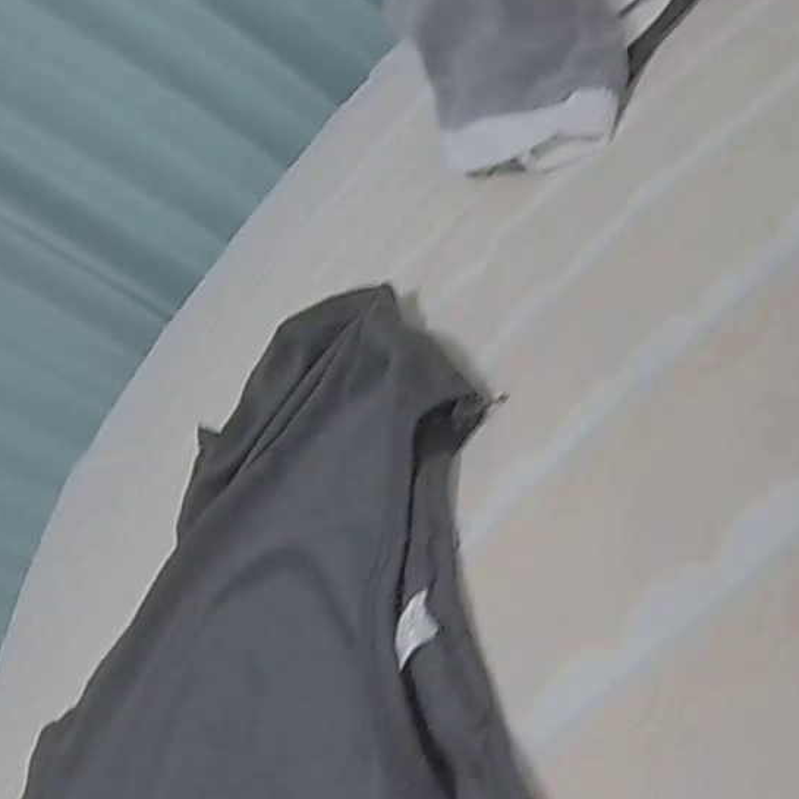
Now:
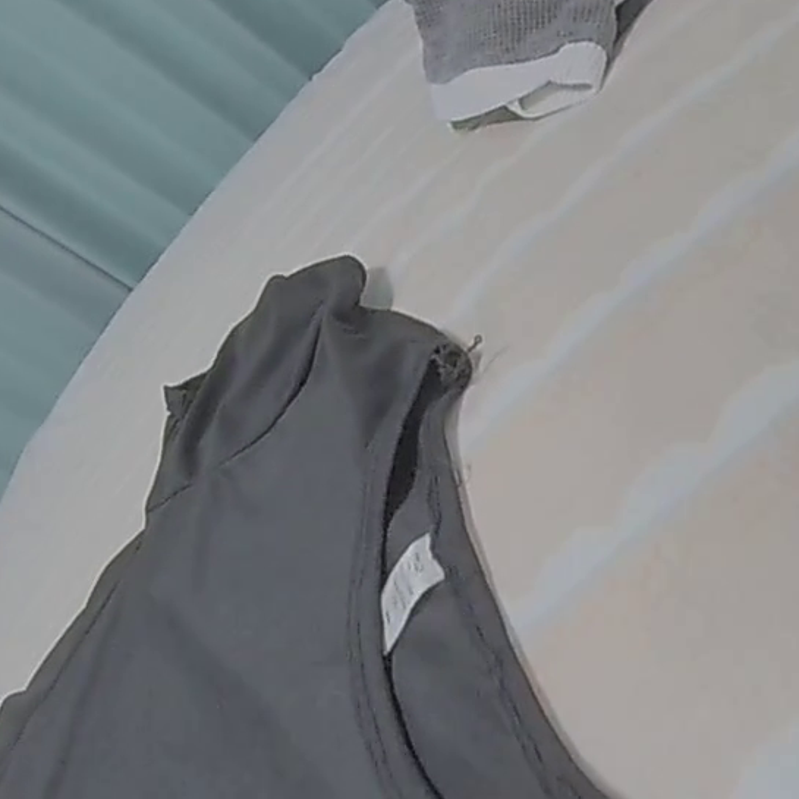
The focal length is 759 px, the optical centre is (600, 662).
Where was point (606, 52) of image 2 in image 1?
[617, 98]
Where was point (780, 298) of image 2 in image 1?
[790, 400]
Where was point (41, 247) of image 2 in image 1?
[82, 274]
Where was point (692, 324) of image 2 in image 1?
[699, 424]
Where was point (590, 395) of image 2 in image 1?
[594, 496]
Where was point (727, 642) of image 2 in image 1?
out of view
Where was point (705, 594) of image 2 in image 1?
[702, 742]
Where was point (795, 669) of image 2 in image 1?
out of view
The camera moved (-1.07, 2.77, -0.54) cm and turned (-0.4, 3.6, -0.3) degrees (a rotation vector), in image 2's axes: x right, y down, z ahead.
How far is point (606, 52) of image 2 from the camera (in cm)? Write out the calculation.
Match in image 1: (617, 98)
Lens distortion: too large to triangulate
Depth by eye ≈ 28.3 cm
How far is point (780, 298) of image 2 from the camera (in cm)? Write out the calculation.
Match in image 1: (790, 400)
Lens distortion: too large to triangulate
Depth by eye ≈ 16.9 cm
